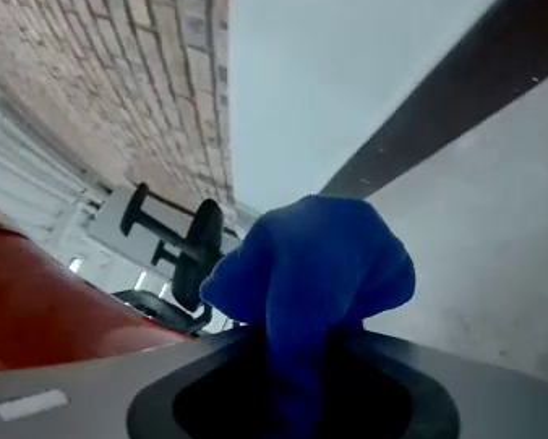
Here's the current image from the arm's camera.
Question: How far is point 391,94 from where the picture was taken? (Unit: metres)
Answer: about 0.246 meters

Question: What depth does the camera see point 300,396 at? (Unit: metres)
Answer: about 0.088 meters

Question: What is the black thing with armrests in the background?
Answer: An office chair

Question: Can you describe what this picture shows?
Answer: A gripper holds a blue cloth in a tilted view of a room with a brick wall, a black chair and a shiny red object at the left edge.

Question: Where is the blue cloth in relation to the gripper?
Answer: The blue cloth is held in the gripper.

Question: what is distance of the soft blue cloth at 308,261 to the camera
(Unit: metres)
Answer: about 0.094 meters

